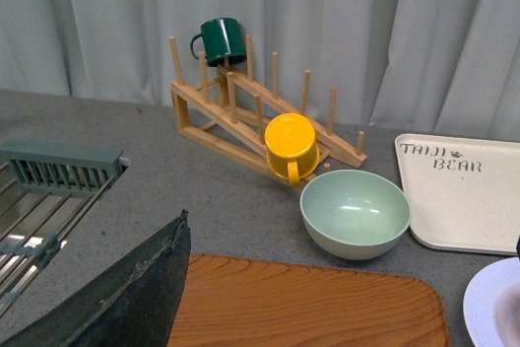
### Estimate the camera's range to the wooden board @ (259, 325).
39.4 cm.

### wrist camera vertical offset from the tool axis to the plate @ (493, 297)
Down 26.9 cm.

### to point at the wooden board how must the gripper move in left right and up down
Left 6.6 cm / down 27.4 cm.

### how far is the plate @ (493, 297) off the gripper centerline, left or right?
Right 18.1 cm.

### State the lateral offset of the pale green bowl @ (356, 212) with respect to the gripper tips.
Right 4.7 cm.

### How much approach distance remains between the fingertips and the pale green bowl?
35.0 cm.

